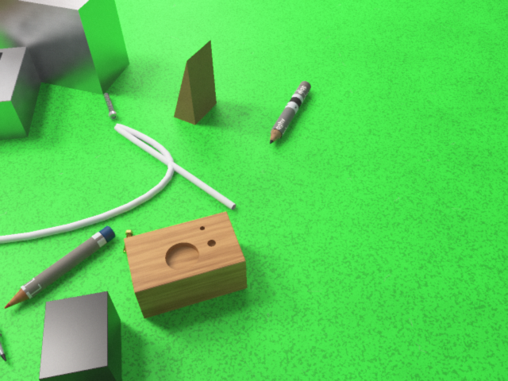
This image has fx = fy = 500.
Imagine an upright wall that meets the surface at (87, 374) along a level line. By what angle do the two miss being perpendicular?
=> 89°
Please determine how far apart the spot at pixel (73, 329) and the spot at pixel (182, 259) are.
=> 9.0 cm
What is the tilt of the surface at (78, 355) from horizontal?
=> 0°
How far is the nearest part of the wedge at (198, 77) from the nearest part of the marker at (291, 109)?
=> 7.7 cm
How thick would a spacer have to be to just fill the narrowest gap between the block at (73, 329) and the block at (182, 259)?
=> 1.7 cm
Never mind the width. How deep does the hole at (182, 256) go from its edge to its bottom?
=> 0.6 cm
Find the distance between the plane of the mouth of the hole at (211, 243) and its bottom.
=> 0.4 cm
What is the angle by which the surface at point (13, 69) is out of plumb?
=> 90°
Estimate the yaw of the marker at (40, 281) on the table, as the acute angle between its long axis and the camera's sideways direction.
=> 47°
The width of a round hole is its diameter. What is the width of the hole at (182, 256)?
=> 2.5 cm
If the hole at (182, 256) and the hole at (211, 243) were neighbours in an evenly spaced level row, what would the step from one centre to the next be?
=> 2.4 cm
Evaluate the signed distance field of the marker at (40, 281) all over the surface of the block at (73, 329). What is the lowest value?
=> 4.0 cm
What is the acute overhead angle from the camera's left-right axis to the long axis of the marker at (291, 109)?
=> 66°
